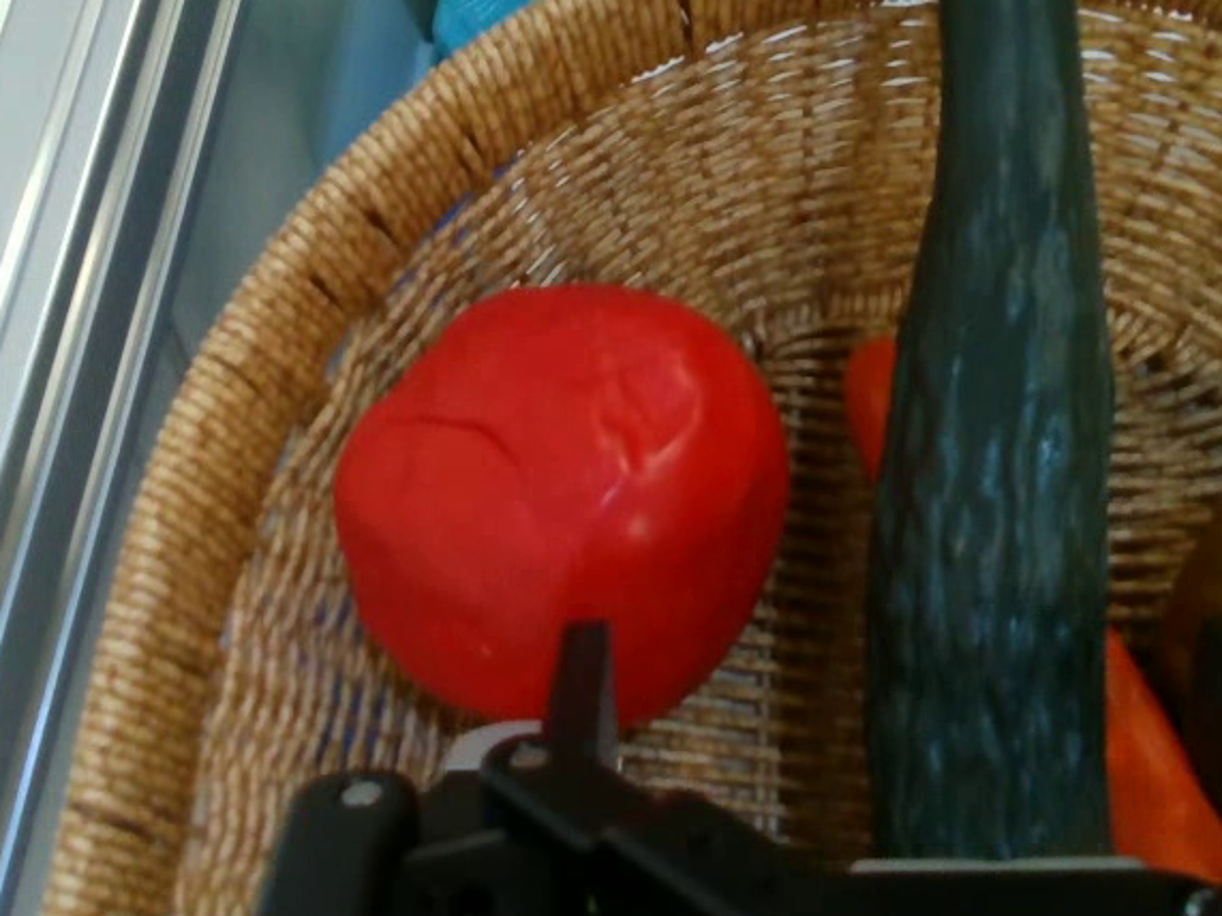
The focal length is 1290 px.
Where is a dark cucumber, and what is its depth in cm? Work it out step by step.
Position in the image: (996, 456)
Endpoints: (894, 388), (1110, 389)
Size in the image = √((1110 − 894)² + (389 − 388)²) = 216 px
Actual size ≈ 3.1 cm
Distance = focal length × actual size / size in the image = 1290 × 3.1 / 216 = 18.5 cm
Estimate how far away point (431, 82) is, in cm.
22.2
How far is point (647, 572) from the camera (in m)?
0.197
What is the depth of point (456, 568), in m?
0.198
